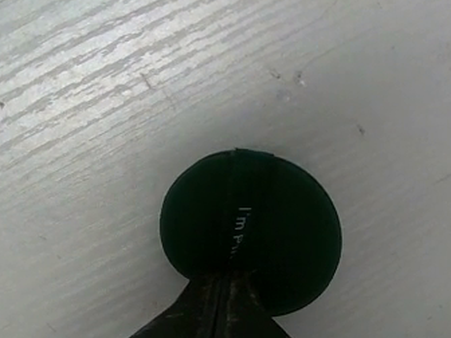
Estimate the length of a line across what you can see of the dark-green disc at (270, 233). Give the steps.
True size ~ 5.0 cm
Opposite edges: (169, 188), (338, 264)
Apparent size = sqrt((338 - 169)**2 + (264 - 188)**2) = 185 px
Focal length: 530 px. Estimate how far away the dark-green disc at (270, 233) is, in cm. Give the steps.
Distance = focal length * true size / apparent size = 530 * 5.0 / 185 = 14.3 cm
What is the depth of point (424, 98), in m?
0.149
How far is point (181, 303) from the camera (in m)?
0.111
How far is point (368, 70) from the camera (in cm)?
14.6
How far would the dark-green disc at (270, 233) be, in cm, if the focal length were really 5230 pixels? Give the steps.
Distance = focal length * true size / apparent size = 5230 * 5.0 / 185 = 141.4 cm
